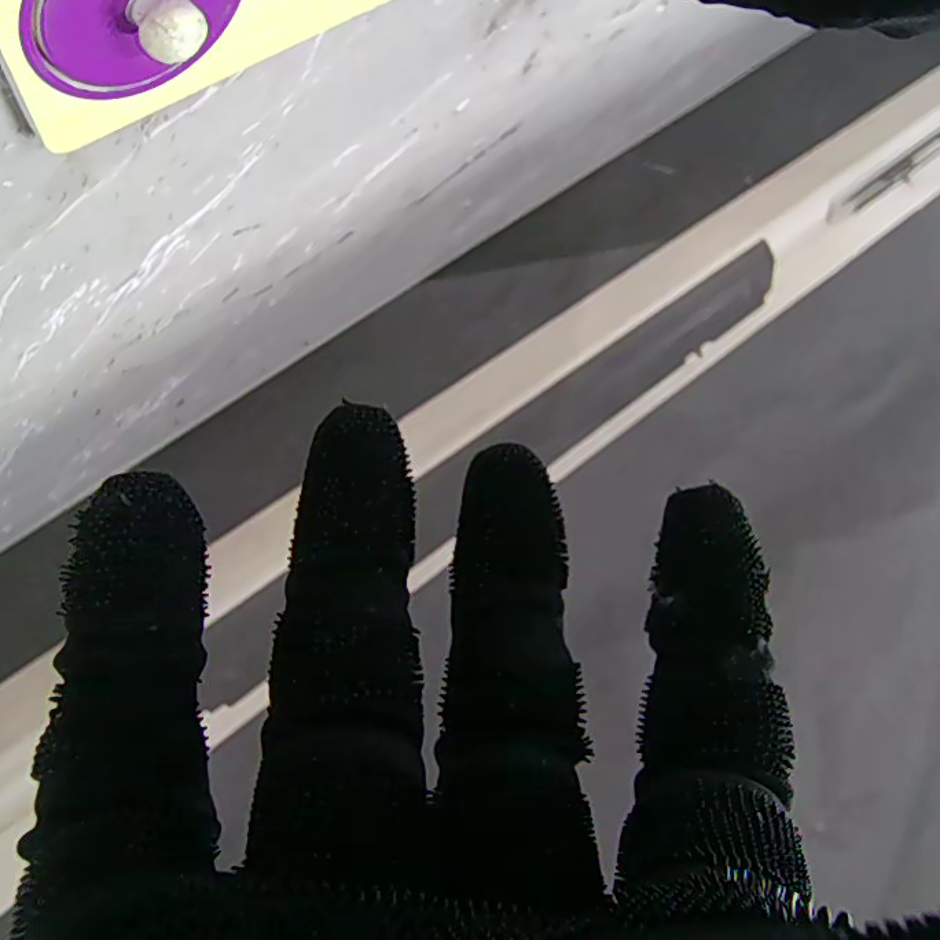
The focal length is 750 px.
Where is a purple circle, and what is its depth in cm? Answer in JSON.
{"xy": [88, 58], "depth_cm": 15.2}
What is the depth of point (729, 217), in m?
0.623
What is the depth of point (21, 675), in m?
0.415
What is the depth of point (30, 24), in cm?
13.6
